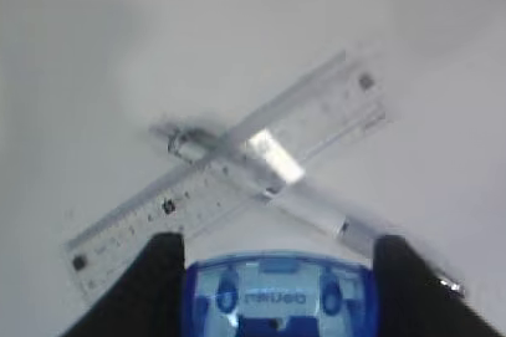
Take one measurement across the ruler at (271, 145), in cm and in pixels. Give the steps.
Actual span ≈ 16.3 cm
Opposite edges: (71, 272), (380, 77)
Span in pixels = √((380 − 71)² + (272 − 77)²) = 365 px
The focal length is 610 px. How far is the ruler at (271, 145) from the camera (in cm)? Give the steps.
Distance = focal length × actual span / span in pixels = 610 × 16.3 / 365 = 27.2 cm
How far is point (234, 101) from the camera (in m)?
0.27
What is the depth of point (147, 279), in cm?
9.8
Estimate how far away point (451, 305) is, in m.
0.09
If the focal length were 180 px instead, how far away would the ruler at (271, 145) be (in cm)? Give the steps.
Distance = focal length × actual span / span in pixels = 180 × 16.3 / 365 = 8.0 cm
